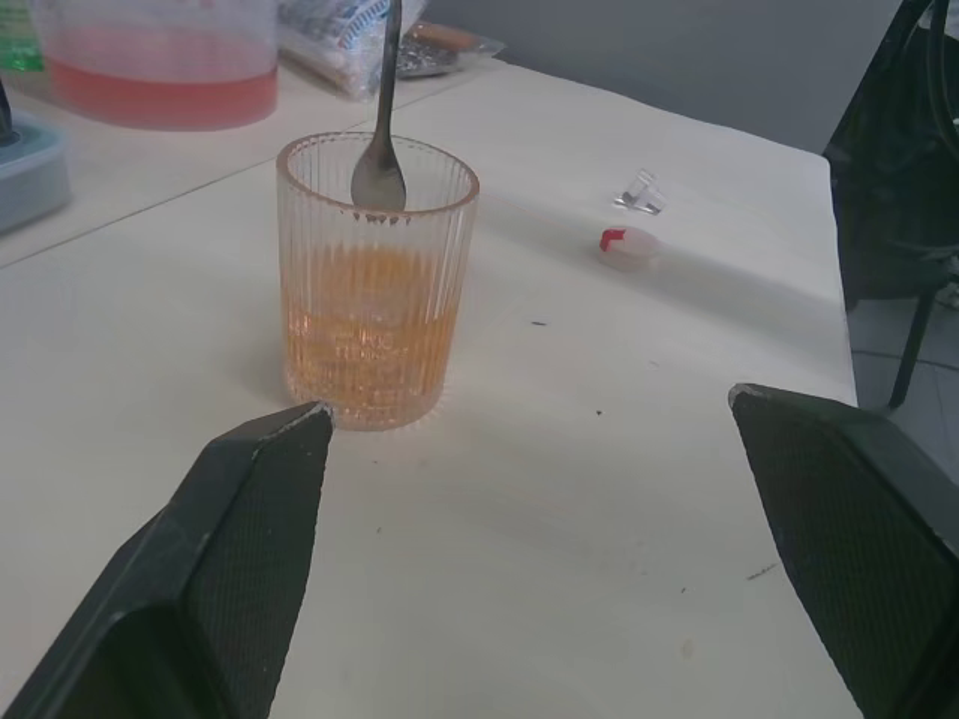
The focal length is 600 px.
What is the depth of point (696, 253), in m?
0.41
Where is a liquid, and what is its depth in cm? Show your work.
Location: (367, 352)
Edges: (286, 339), (450, 339)
Apparent size = 450 − 286 = 164 px
Real size ≈ 6.1 cm
Distance = focal length × real size / apparent size = 600 × 6.1 / 164 = 22.3 cm
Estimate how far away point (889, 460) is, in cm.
6.8
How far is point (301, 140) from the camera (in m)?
0.21
